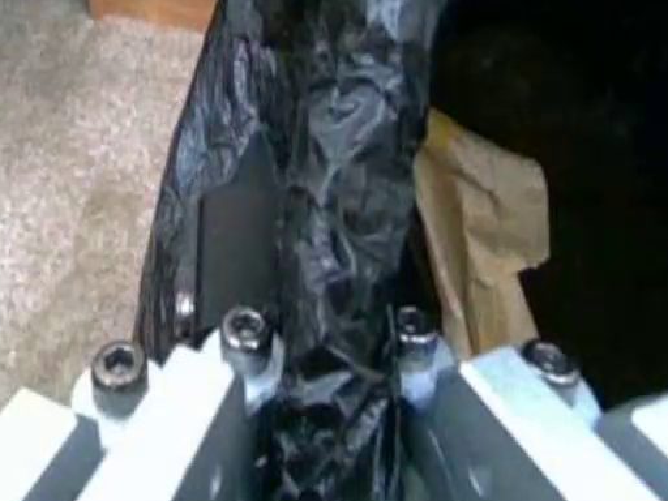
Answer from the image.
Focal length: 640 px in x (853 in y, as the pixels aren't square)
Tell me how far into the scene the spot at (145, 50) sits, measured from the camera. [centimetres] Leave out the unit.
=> 63.3
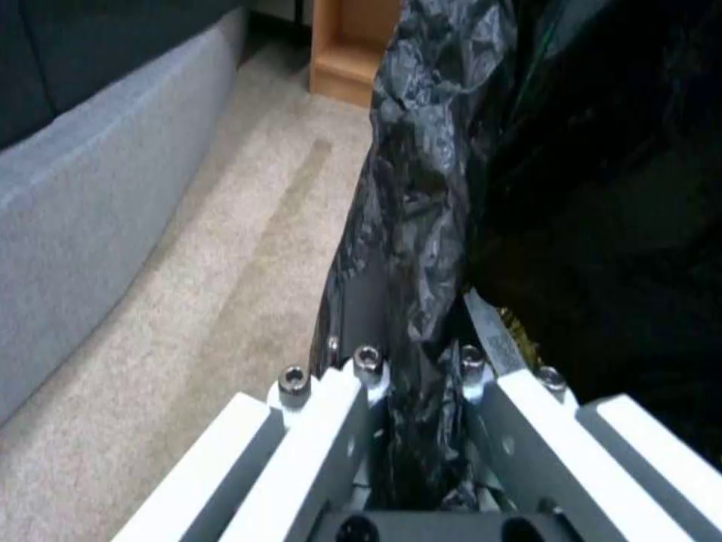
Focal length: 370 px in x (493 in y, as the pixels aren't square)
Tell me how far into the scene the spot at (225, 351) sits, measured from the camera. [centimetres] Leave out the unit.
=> 47.8
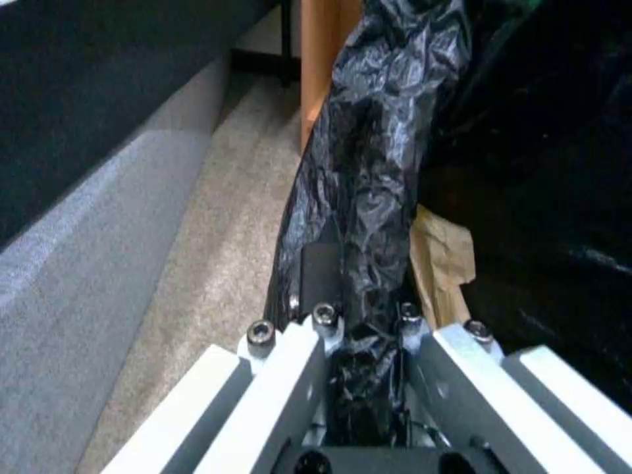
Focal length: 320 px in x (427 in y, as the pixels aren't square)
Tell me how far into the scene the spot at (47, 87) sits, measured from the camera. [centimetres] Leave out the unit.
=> 24.2
